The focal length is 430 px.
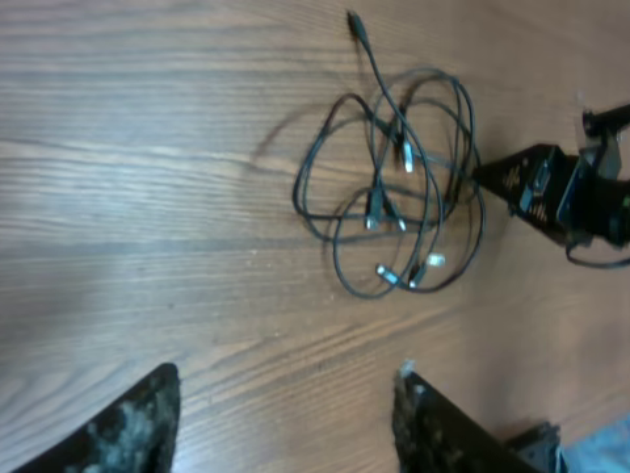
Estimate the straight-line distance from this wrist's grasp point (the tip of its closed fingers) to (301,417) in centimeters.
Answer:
34.8

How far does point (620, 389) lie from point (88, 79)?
0.974 m

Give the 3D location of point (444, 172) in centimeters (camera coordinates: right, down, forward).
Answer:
(15.1, -7.5, 50.8)

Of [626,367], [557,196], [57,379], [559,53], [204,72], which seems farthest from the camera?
[626,367]

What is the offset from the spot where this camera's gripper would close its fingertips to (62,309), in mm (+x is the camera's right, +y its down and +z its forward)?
(-174, 18, 197)

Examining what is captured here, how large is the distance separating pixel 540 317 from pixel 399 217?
32.8 centimetres

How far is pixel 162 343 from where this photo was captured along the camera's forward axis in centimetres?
33.4

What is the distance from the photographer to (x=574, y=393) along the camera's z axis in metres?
0.717

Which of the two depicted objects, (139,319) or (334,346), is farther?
(334,346)

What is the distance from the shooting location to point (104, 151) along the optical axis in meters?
0.302

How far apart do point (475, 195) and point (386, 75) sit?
19.5cm

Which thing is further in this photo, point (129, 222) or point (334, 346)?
point (334, 346)

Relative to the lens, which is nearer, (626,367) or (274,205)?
(274,205)

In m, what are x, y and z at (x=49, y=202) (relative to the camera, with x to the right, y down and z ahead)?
(-0.184, -0.023, 0.284)

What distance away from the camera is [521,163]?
441mm

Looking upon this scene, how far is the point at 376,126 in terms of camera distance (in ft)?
1.461

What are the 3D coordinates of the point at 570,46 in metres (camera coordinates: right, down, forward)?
(0.380, -0.283, 0.652)

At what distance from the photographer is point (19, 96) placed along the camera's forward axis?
0.889ft

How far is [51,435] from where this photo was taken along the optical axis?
29.3 centimetres

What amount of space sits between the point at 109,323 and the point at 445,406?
0.974 ft

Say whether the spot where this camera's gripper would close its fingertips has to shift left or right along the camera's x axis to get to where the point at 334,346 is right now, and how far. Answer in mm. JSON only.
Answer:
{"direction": "right", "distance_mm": 25}

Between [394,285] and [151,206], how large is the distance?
0.269 meters

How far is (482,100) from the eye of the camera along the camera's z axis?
0.542m

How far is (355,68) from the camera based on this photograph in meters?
0.427

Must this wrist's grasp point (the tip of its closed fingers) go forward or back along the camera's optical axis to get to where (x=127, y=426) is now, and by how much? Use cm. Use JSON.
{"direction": "back", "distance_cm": 3.1}

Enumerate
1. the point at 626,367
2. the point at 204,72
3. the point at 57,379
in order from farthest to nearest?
the point at 626,367, the point at 204,72, the point at 57,379

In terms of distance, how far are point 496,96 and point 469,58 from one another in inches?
2.70
